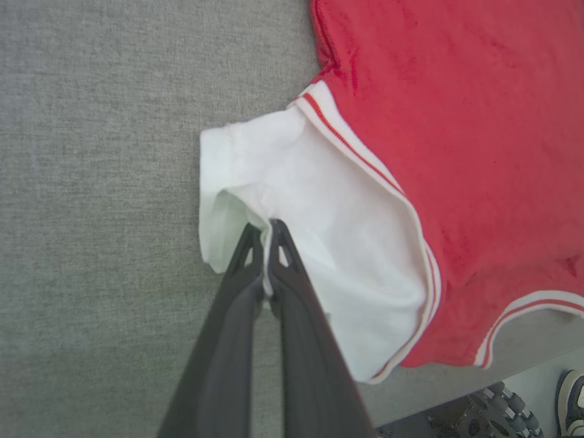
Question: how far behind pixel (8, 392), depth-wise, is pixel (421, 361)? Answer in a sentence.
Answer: The gap is 74 millimetres.

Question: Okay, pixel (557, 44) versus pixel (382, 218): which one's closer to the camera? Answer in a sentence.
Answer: Pixel (382, 218) is closer.

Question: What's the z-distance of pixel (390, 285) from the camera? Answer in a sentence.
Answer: The camera is 130 millimetres from pixel (390, 285).

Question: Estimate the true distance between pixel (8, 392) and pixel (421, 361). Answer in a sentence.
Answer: I get 191 millimetres.

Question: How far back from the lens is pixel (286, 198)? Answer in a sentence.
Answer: The depth is 126 millimetres.

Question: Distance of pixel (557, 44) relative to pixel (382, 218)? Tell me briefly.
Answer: Around 250 millimetres, point to point.

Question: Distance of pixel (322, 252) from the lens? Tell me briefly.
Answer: Approximately 128 millimetres.

